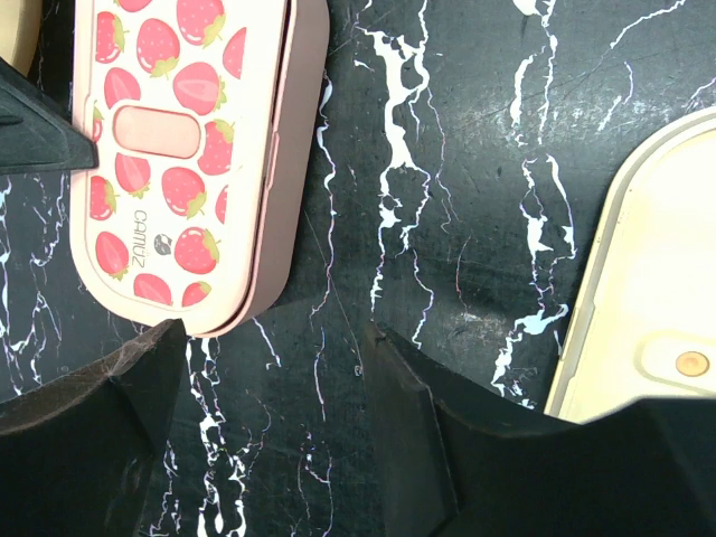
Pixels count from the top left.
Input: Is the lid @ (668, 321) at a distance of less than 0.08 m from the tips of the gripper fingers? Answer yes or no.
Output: No.
